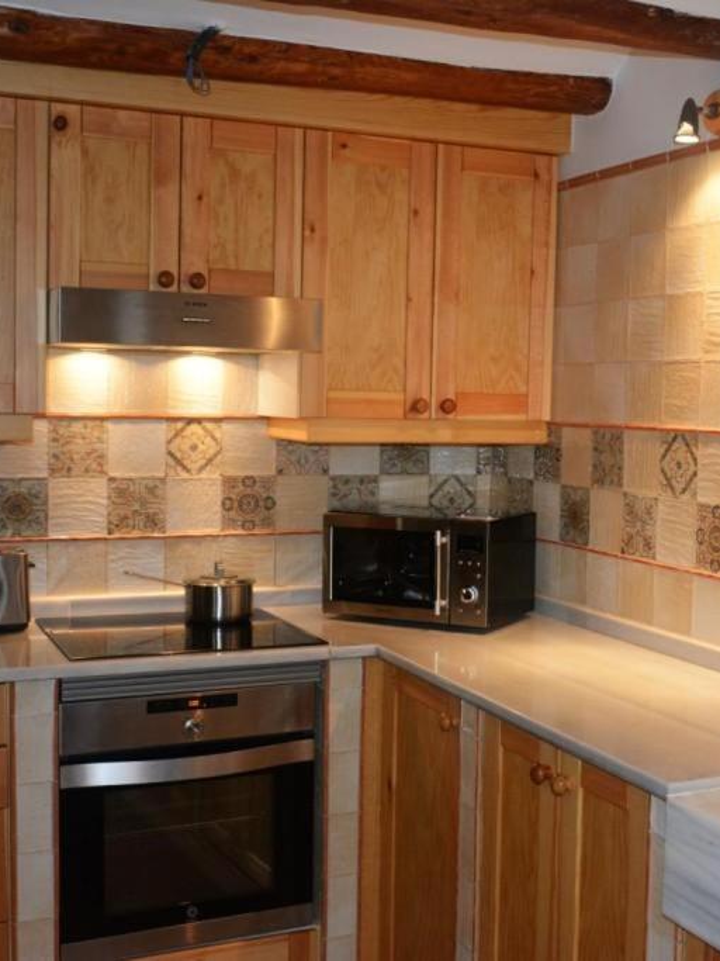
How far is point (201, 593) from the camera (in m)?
3.334
